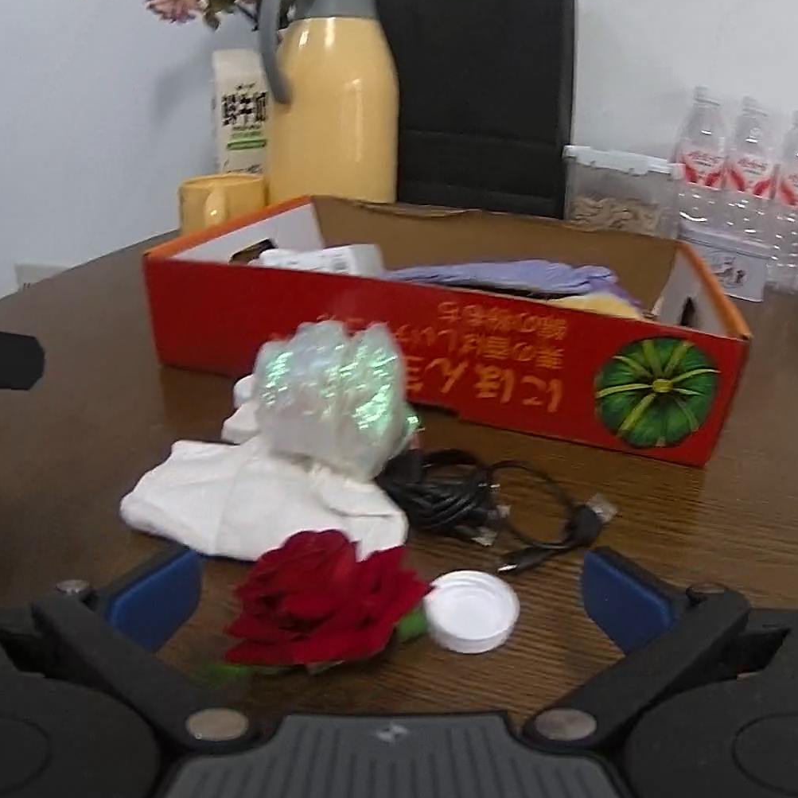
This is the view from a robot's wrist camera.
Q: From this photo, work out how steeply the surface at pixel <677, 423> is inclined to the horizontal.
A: 88°
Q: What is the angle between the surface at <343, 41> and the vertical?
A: 18°
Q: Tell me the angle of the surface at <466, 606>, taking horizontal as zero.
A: 4°
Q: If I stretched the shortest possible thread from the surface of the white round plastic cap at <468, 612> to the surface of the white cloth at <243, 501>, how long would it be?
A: 21 millimetres
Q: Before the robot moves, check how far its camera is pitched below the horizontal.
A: 28°
